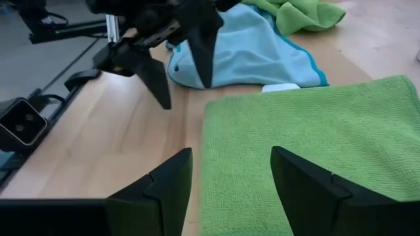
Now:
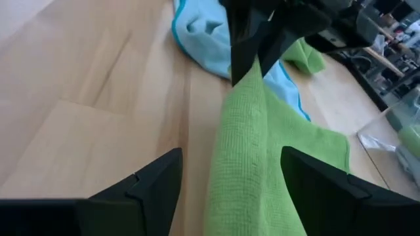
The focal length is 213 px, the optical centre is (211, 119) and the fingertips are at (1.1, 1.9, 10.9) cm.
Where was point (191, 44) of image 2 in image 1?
[181, 77]
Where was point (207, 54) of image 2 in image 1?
[196, 78]
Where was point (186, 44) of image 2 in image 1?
[178, 79]
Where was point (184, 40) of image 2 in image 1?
[175, 77]
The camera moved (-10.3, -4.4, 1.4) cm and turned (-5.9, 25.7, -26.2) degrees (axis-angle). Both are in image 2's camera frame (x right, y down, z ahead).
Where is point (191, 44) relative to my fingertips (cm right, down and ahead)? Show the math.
Match in image 1: (181, 77)
Lens distortion: small
With the camera's turn undone = (181, 77) rotated by (5.9, -25.7, 26.2) degrees = (104, 10)
Shift in x = 104 - 191 = -87 px
Pixels from centre = 104 - 211 = -107 px
Depth = (focal length × move right - pixels from centre × move ahead) / shift = (213 × (-10.3) - (-107) × 1.4) / (-87) = (-2193.9 - (-149.8)) / (-87) = -2044.1 / (-87) = 23.5 cm
Right of the camera = (x - centre x) × depth / focal length = (191 - 211) × 23.5 / 213 = -2.2 cm
Down from the camera = (y - centre y) × depth / focal length = (44 - 119) × 23.5 / 213 = -8.3 cm
Offset = (right, down, depth) - fingertips = (-2.2, -8.3, 23.5) - (1.1, 1.9, 10.9) = (-3.3, -10.2, 12.6) cm
Between the fingers? no
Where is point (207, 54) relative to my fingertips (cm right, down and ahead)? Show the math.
Match in image 1: (196, 78)
Lens distortion: small
With the camera's turn undone = (196, 78) rotated by (5.9, -25.7, 26.2) degrees = (121, 22)
Shift in x = 121 - 207 = -86 px
Pixels from centre = 121 - 211 = -90 px
Depth = (focal length × move right - pixels from centre × move ahead) / shift = (213 × (-10.3) - (-90) × 1.4) / (-86) = (-2193.9 - (-126)) / (-86) = -2067.9 / (-86) = 24.0 cm
Right of the camera = (x - centre x) × depth / focal length = (207 - 211) × 24.0 / 213 = -0.5 cm
Down from the camera = (y - centre y) × depth / focal length = (54 - 119) × 24.0 / 213 = -7.3 cm
Offset = (right, down, depth) - fingertips = (-0.5, -7.3, 24.0) - (1.1, 1.9, 10.9) = (-1.6, -9.2, 13.1) cm
Between the fingers? no
